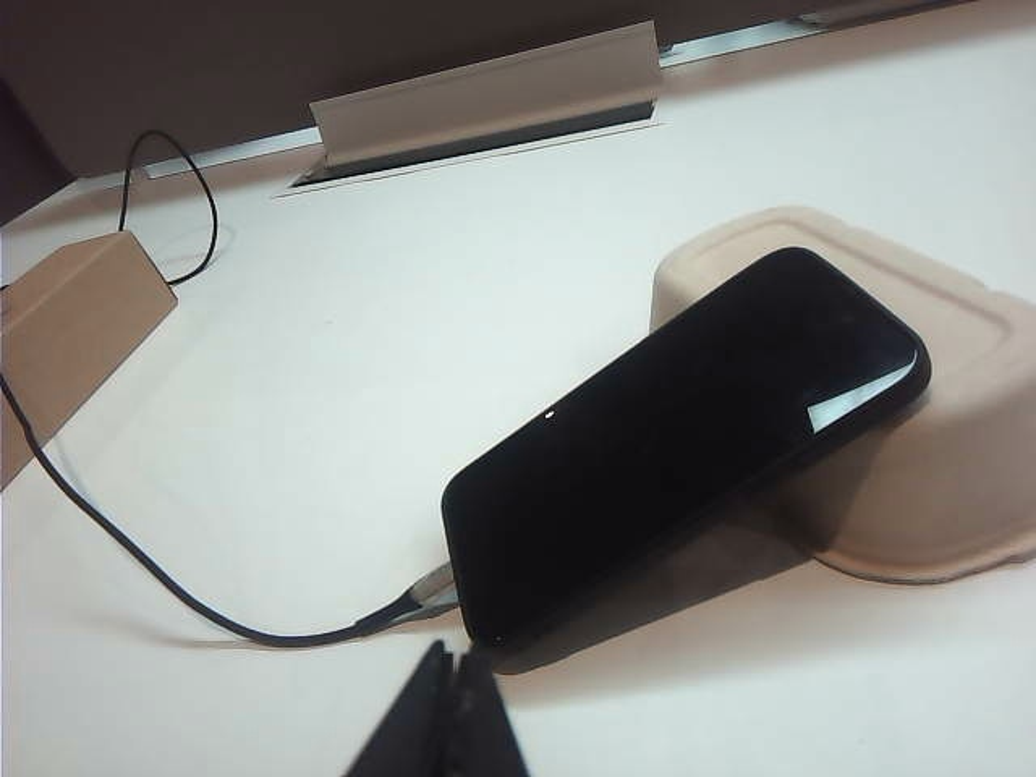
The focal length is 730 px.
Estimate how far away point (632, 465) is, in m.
0.238
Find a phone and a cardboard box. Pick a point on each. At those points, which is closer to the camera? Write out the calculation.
Phone: at (785, 363), depth ≈ 23.0 cm
Cardboard box: at (91, 300), depth ≈ 50.0 cm
Compare the depths: 23.0 < 50.0
Closer to the camera: phone
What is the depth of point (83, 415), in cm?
47.3
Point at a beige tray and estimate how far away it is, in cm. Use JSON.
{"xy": [926, 501], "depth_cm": 21.7}
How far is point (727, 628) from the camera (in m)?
0.230
